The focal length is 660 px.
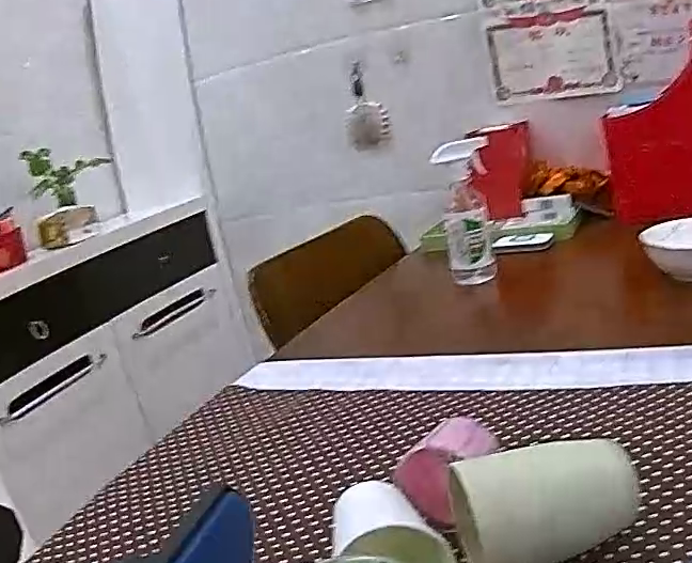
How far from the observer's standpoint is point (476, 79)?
1.403 m

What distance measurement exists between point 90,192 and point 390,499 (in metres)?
1.718

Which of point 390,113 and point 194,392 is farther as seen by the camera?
point 194,392

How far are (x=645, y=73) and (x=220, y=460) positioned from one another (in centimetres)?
112.9

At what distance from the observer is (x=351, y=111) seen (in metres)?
1.570

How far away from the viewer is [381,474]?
535mm

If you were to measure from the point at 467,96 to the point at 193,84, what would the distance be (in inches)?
31.28

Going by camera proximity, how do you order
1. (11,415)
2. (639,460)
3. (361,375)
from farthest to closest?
(11,415) → (361,375) → (639,460)

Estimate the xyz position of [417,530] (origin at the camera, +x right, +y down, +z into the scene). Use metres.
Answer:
(0.035, 0.139, 0.350)

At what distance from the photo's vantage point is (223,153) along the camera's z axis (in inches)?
70.47

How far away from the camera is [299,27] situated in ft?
5.144

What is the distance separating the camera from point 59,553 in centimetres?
51.1

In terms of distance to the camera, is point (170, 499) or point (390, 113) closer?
point (170, 499)

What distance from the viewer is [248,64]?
1668 millimetres

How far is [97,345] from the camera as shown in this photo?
1.450 m

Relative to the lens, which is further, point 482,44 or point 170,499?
point 482,44

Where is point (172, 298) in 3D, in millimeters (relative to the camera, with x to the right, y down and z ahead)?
(-459, 41, 1691)

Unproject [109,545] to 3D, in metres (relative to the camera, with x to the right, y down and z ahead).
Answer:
(-0.216, 0.218, 0.513)

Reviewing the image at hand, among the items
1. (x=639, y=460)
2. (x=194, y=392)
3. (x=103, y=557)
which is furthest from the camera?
(x=194, y=392)

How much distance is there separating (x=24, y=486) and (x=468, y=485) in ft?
3.890

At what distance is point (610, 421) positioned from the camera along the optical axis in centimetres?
51.3

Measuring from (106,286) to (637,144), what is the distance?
46.91 inches

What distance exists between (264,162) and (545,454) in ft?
4.803
